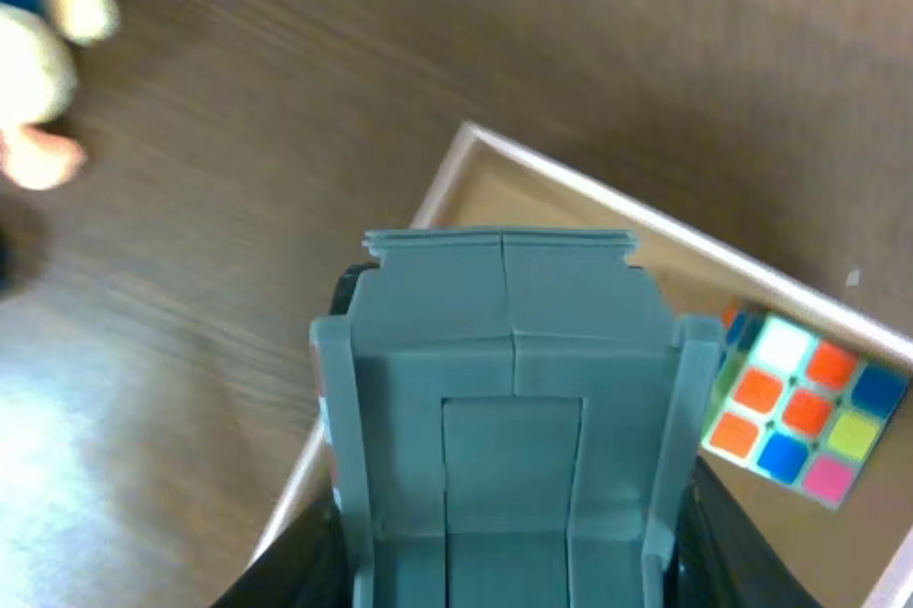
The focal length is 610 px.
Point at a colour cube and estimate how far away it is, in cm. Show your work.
Position in the image: (803, 400)
Endpoints: (758, 472), (820, 341)
Apparent size = sqrt((820 - 758)^2 + (472 - 341)^2) = 145 px
Physical size: about 5.5 cm
Depth = focal length * physical size / apparent size = 610 * 5.5 / 145 = 23.1 cm
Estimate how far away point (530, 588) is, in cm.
8.4
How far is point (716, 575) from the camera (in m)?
0.068
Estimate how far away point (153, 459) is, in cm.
32.0
